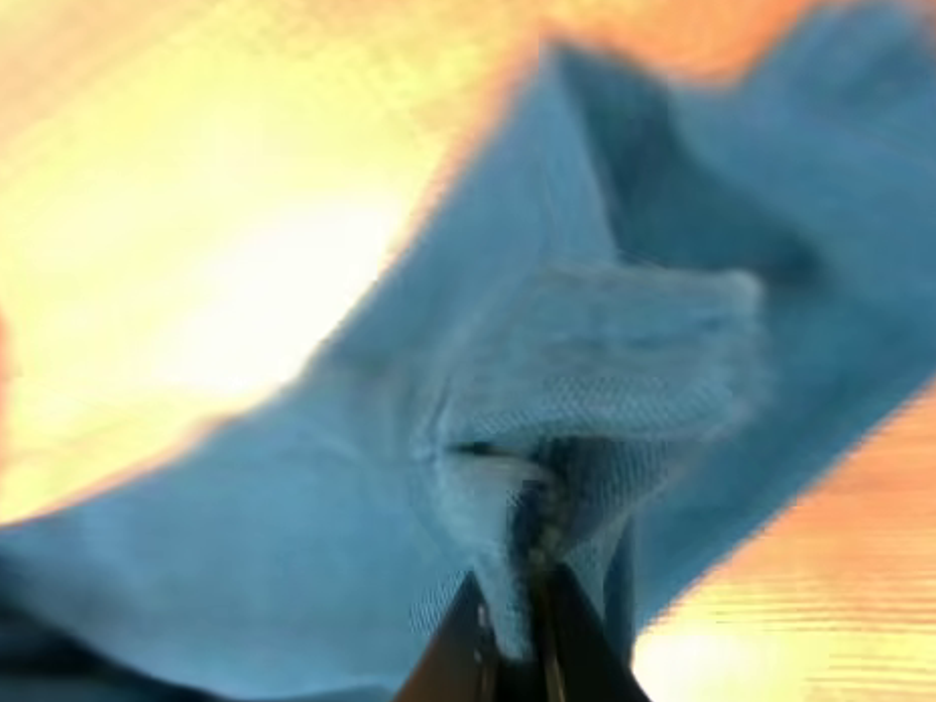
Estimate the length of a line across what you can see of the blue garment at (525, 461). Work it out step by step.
Actual size ~ 15.0 cm
Edge pixels: (382, 282), (651, 617)
Size in pixels = sqrt((651 - 382)**2 + (617 - 282)**2) = 430 px
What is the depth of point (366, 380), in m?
0.25
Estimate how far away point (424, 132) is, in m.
0.24
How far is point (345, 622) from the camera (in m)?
0.24
